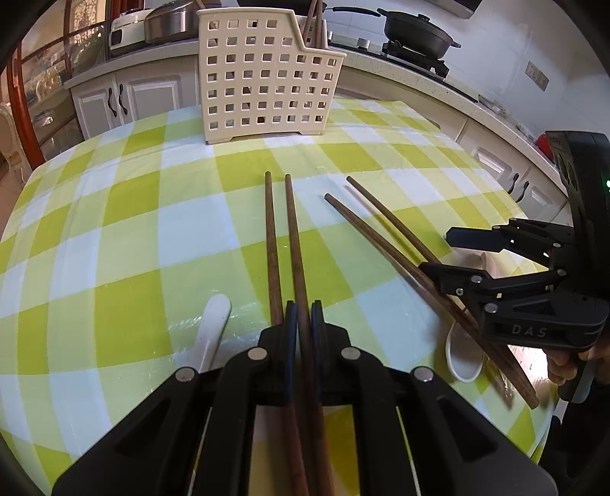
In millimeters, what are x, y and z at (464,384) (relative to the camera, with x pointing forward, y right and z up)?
(114, 110, -91)

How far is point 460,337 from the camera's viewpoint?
13.1cm

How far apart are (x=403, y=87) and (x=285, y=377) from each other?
1.964 ft

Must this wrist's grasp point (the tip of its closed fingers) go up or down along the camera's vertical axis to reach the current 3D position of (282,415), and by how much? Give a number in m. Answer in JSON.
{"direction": "down", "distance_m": 0.047}

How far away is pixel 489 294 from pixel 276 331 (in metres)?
0.11

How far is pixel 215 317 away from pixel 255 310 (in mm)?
24

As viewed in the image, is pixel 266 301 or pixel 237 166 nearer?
pixel 266 301

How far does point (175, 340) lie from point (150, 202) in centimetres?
11.9

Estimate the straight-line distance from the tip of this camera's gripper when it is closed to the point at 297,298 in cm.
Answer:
1.0

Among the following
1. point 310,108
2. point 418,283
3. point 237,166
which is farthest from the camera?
point 310,108

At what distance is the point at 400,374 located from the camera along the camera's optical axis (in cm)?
6.9

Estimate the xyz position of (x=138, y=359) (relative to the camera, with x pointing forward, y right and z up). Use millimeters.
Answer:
(98, -93, -61)

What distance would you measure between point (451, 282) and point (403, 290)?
3.6 cm

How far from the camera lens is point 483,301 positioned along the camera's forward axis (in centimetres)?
9.9

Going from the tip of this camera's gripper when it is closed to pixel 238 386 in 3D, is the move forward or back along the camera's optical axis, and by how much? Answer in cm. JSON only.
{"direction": "back", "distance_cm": 7.1}

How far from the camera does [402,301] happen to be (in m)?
0.15

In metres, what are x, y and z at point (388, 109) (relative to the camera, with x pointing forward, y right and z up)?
(0.393, 0.171, 0.287)

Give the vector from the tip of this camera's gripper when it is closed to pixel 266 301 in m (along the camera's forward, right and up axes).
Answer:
(0.003, -0.022, 0.006)

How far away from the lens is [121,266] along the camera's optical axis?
0.13 metres

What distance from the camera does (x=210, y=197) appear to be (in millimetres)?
174

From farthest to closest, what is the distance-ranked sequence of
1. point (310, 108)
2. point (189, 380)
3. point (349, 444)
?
1. point (310, 108)
2. point (349, 444)
3. point (189, 380)

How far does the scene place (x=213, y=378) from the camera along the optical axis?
0.222ft

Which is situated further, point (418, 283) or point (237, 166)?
point (237, 166)

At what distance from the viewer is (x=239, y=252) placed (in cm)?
15.0

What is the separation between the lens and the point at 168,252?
0.460 ft

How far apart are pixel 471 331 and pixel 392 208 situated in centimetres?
12.5

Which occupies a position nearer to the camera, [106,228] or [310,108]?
[106,228]
